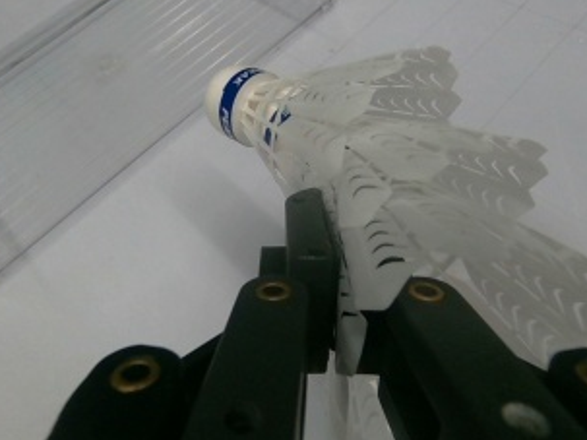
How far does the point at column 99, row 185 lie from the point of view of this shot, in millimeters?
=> 213 millimeters
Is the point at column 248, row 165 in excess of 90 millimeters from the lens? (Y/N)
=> Y
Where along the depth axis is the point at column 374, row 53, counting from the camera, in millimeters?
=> 231 millimeters
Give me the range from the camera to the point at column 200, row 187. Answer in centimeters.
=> 20.5 centimeters
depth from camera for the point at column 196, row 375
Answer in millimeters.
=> 65 millimeters
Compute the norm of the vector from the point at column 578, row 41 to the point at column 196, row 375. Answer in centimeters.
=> 24.9 centimeters
